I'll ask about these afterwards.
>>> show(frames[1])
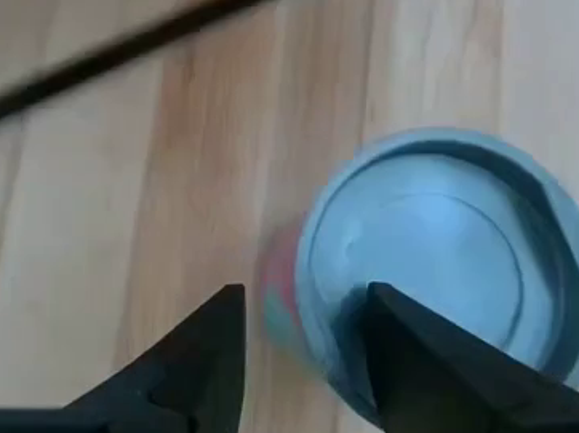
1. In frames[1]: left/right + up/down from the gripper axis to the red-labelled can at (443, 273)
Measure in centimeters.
right: 2.8 centimetres, up: 0.6 centimetres
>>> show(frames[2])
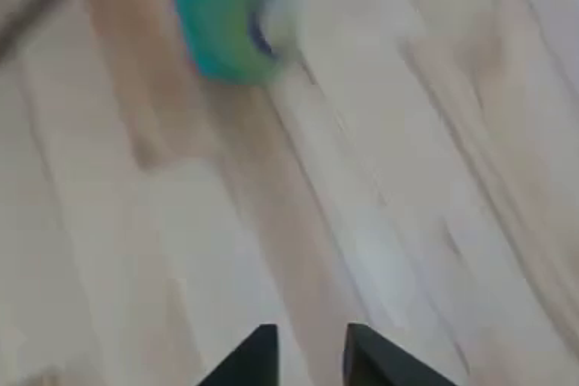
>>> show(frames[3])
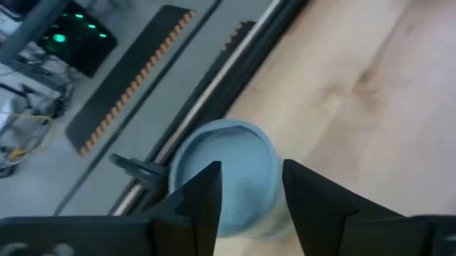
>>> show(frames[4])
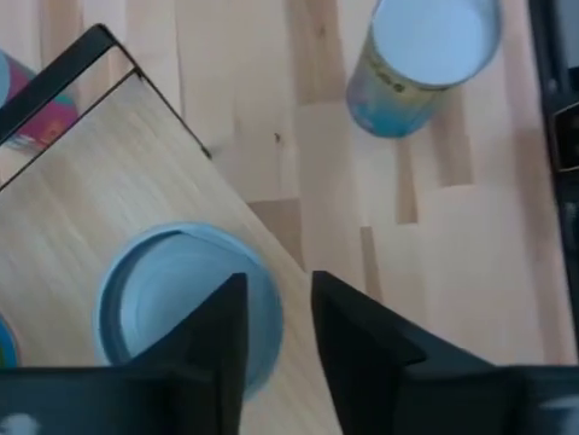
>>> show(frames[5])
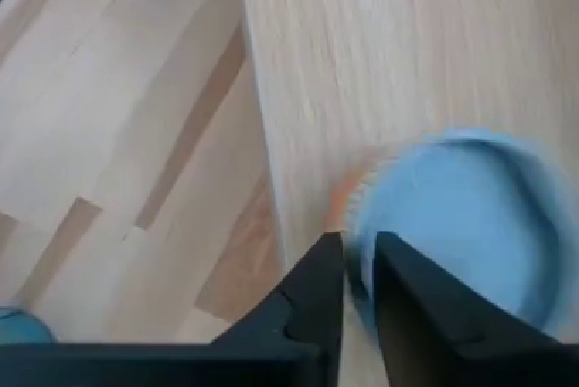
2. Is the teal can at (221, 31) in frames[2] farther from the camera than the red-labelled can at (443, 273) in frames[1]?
yes
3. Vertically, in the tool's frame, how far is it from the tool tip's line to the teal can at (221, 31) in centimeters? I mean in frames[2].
up: 7.8 centimetres
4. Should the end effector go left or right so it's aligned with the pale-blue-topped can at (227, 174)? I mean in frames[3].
left
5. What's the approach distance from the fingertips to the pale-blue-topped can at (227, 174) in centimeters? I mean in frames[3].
roughly 1.8 centimetres
